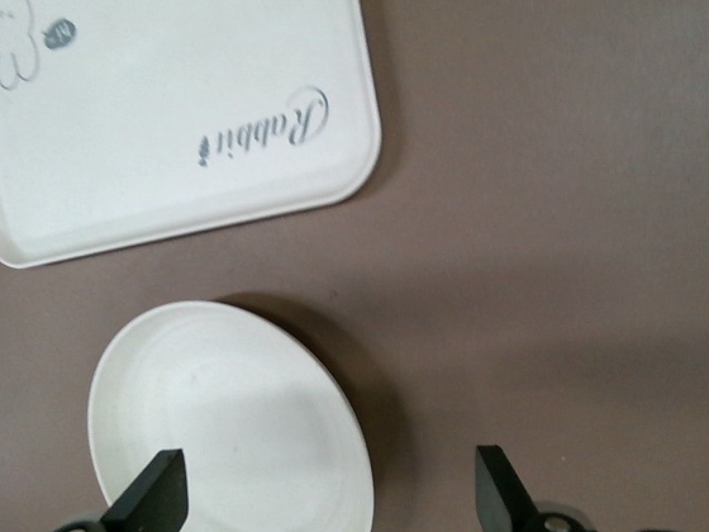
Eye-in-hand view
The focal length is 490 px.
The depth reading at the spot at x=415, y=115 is 24.5 centimeters.
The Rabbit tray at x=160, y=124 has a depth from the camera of 29.7 centimeters.
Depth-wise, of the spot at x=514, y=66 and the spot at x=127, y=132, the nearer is the spot at x=514, y=66.
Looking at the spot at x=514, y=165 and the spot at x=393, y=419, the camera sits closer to the spot at x=514, y=165.
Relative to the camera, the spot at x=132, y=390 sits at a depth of 32.0 centimeters.
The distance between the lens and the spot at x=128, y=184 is 31.1 centimeters.
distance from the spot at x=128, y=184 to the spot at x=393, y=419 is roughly 21.7 centimeters
